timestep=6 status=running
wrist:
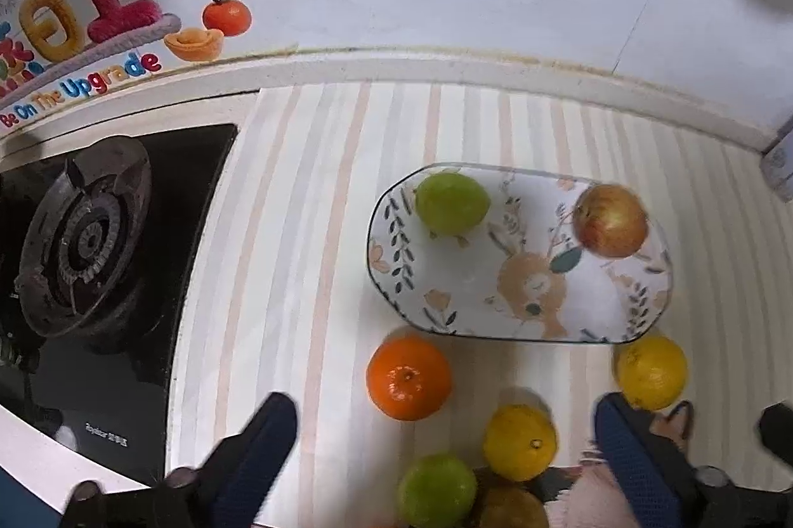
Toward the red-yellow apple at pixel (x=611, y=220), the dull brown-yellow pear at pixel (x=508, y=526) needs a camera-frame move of 0.095m right, 0.216m up and 0.076m forward.
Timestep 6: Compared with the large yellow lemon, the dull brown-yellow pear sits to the left in the photo.
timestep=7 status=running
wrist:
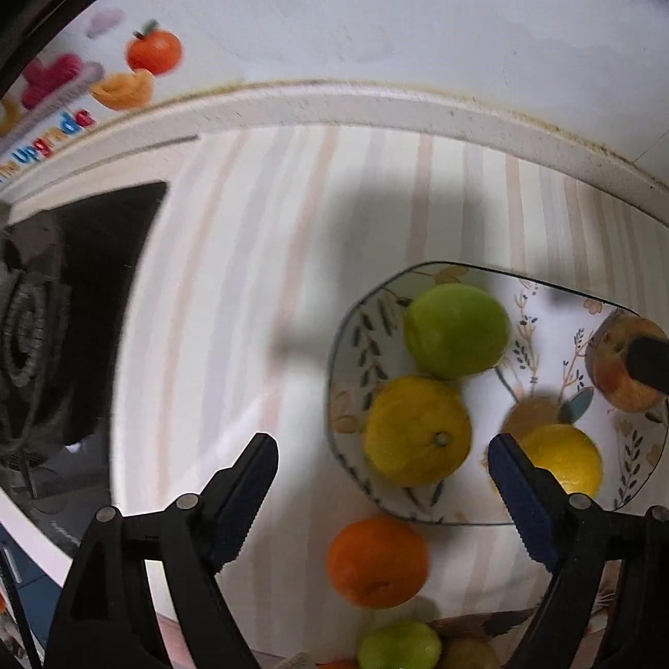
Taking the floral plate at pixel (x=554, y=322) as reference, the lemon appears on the left side in the photo.
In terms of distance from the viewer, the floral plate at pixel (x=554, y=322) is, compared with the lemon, farther.
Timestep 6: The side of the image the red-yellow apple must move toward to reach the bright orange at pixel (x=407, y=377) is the left.
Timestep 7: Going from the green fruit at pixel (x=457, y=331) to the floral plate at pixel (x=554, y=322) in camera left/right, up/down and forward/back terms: 0.087m right, 0.011m up and 0.050m forward.
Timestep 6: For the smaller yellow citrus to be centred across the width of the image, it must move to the left.
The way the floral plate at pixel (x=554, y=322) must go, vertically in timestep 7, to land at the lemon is down.
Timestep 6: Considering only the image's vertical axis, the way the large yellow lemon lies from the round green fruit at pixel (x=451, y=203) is down.
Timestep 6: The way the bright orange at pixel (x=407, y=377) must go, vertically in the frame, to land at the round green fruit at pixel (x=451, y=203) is up.
